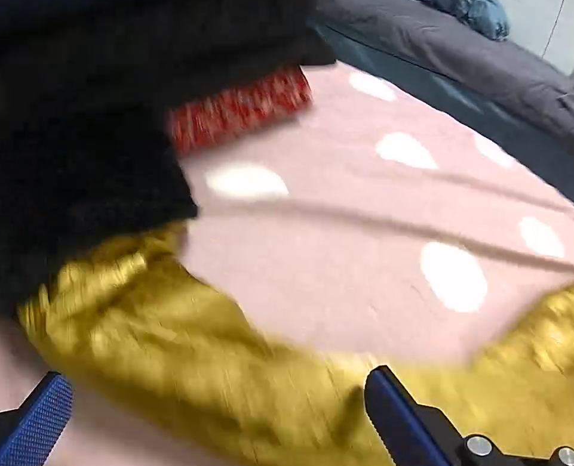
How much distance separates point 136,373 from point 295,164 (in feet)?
0.831

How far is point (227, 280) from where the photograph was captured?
0.827 ft

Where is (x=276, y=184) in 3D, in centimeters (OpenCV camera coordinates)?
(-0.8, -4.4, 32.5)

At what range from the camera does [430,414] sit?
0.273ft

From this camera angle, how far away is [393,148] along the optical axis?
403 mm

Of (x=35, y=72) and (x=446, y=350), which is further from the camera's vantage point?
(x=446, y=350)

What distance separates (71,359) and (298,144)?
29.6 cm

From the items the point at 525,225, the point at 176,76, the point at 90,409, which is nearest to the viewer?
the point at 90,409

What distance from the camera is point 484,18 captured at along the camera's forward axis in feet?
3.469

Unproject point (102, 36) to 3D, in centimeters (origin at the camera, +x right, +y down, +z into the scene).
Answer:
(-11.5, -13.6, 19.7)

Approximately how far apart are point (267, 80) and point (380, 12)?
3.100 feet

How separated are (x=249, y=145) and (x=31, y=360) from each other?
0.272 meters

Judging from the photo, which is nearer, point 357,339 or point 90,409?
point 90,409

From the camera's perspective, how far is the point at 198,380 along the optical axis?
146 millimetres

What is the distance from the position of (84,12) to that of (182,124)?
0.421ft

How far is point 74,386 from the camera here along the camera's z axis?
0.590 feet

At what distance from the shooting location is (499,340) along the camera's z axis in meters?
0.261

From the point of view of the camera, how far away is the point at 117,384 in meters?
0.147

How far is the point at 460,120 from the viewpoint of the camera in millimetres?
916

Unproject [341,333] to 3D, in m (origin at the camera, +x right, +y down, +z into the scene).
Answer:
(0.039, 0.068, 0.243)

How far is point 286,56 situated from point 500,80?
2.535ft

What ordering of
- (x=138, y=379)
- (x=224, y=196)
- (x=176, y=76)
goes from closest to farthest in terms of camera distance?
(x=138, y=379) → (x=176, y=76) → (x=224, y=196)

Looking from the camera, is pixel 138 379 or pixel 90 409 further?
pixel 90 409
